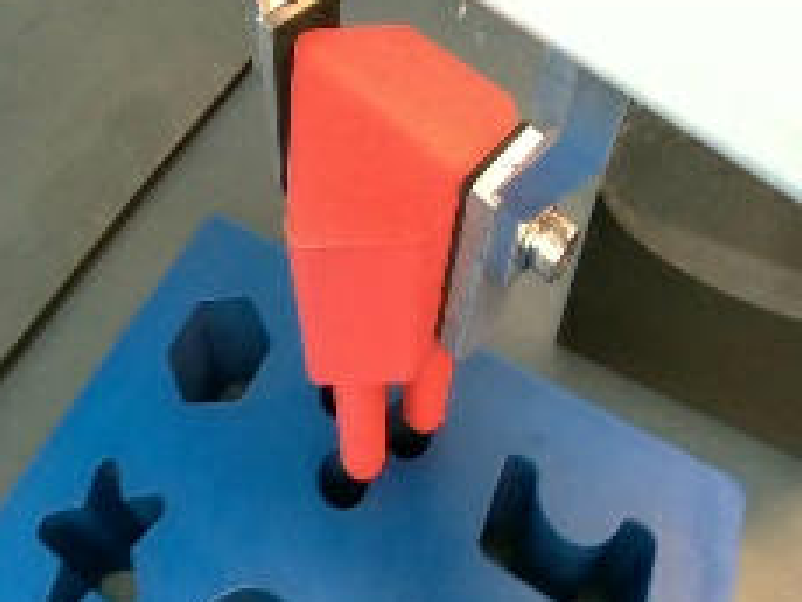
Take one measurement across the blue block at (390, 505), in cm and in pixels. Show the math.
Physical size ≈ 25.0 cm
Endpoints: (5, 505), (740, 505)
Size in pixels = 740 - 5 = 735 px
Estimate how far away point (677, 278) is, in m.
0.209
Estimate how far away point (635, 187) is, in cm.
28.6
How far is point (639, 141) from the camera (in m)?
0.284
